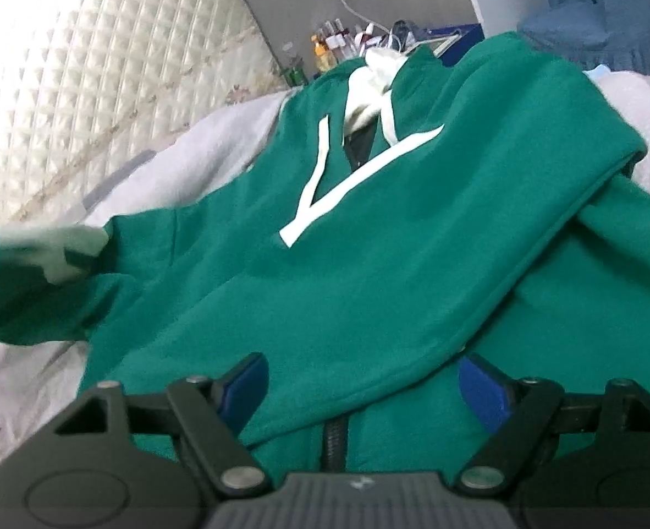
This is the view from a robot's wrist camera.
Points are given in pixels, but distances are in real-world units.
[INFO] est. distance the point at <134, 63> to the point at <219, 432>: 0.981 metres
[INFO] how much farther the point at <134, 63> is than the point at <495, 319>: 0.596 metres
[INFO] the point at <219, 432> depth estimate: 0.071 metres
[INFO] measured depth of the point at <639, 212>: 0.150 metres
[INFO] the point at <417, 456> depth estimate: 0.171 metres
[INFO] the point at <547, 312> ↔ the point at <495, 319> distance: 0.029 metres
